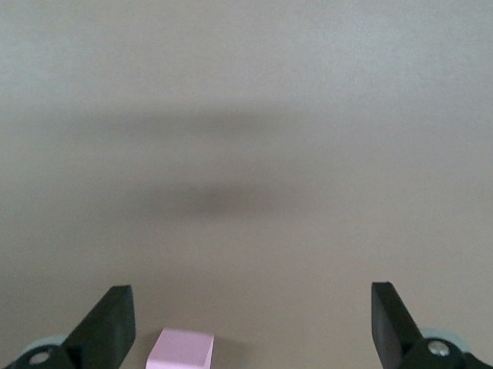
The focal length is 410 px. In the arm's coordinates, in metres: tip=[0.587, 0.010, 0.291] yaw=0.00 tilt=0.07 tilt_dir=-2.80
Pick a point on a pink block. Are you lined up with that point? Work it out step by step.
Pink block: pixel (179, 360)
Spot straight below the gripper: (284, 159)
Error right in the picture ~ -0.118 m
Error up in the picture ~ -0.218 m
Picture right, in the arm's axes = (cos(yaw), sin(yaw)) = (cos(0.00), sin(0.00)) = (1.000, 0.000)
Picture up, in the arm's axes = (-sin(yaw), cos(yaw)) = (0.000, 1.000)
Move = error right * picture right + error up * picture up = -0.118 * (1.000, 0.000) + (-0.218) * (0.000, 1.000) = (-0.118, -0.218) m
New position = tip + move = (0.587, 0.010) + (-0.118, -0.218) = (0.469, -0.208) m
Distance to move = sqrt((-0.118)**2 + (-0.218)**2) = 0.248 m
Lined up (within 0.02 m)? 0.248 >= 0.02, so no
